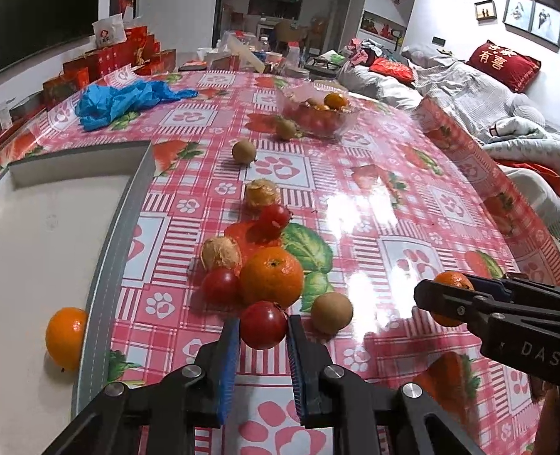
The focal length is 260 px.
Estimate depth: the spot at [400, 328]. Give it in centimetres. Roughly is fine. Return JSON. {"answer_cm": 16}
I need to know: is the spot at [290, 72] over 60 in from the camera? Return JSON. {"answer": false}
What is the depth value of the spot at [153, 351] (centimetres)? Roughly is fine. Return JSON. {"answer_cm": 12}
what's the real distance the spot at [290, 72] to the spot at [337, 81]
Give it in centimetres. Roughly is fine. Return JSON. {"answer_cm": 19}
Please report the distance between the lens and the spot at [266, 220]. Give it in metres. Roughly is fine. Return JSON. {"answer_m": 0.19}
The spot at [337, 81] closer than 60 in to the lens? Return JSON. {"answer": true}
